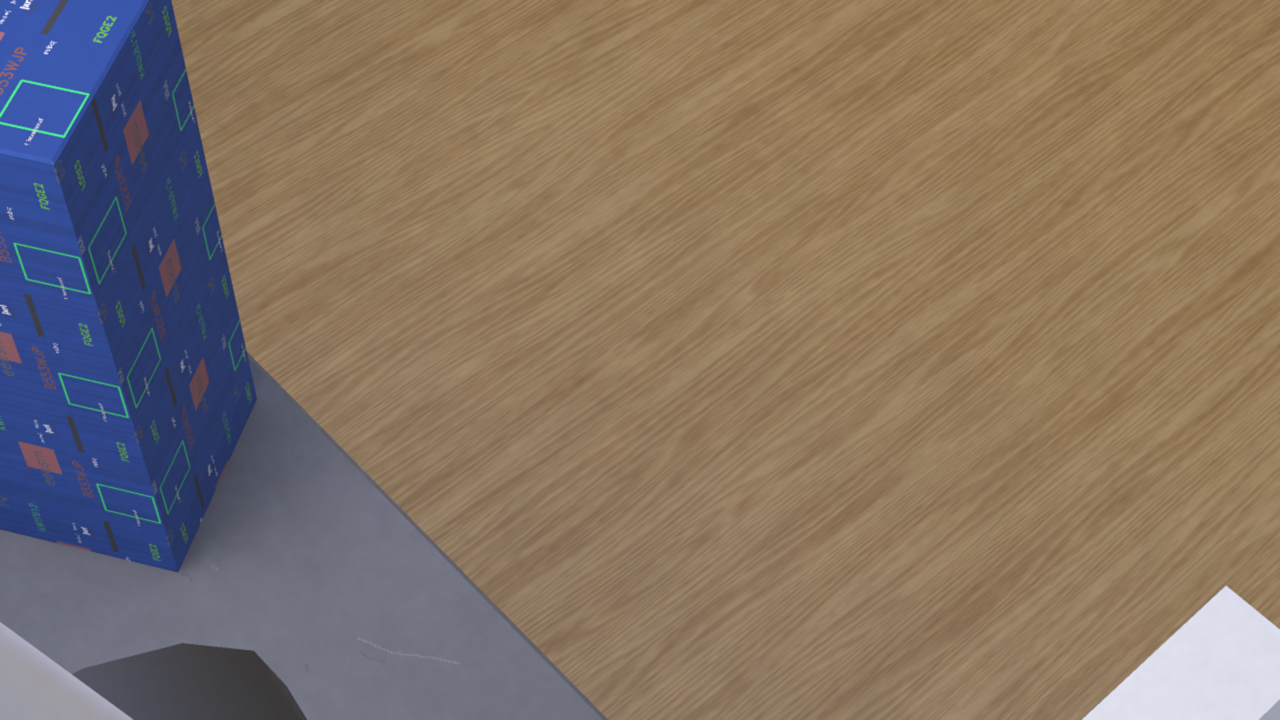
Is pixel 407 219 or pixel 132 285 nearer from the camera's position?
pixel 132 285

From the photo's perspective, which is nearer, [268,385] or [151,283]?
[151,283]

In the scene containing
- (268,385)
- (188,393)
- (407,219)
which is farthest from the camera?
(407,219)

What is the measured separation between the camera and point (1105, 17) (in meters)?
2.095

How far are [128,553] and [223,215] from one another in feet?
4.234

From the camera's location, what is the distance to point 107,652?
0.636m

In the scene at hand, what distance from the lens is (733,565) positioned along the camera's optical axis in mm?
1695

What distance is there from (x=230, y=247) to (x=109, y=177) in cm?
137.5

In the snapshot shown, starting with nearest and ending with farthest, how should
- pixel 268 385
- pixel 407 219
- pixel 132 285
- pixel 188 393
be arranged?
pixel 132 285 < pixel 188 393 < pixel 268 385 < pixel 407 219

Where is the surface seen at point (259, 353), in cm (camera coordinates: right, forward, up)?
(-33.8, 181.2, 0.6)

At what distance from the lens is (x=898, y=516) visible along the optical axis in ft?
5.669

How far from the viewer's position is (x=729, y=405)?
70.54 inches

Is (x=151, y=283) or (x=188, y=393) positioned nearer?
(x=151, y=283)

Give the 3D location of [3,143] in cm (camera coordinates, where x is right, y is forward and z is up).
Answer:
(-15.6, 49.9, 5.3)

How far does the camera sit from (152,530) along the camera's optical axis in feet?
2.080

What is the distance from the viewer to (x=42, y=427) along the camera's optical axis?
0.600 meters

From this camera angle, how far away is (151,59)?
0.541 m

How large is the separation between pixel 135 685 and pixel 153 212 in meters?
0.194

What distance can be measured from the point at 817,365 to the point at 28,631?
48.60 inches

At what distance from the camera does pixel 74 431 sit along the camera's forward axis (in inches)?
23.51

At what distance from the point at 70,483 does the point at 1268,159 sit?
1.587m

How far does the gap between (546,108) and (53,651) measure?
1.407 metres

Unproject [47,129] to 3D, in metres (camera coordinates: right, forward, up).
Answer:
(-0.146, 0.502, 0.057)
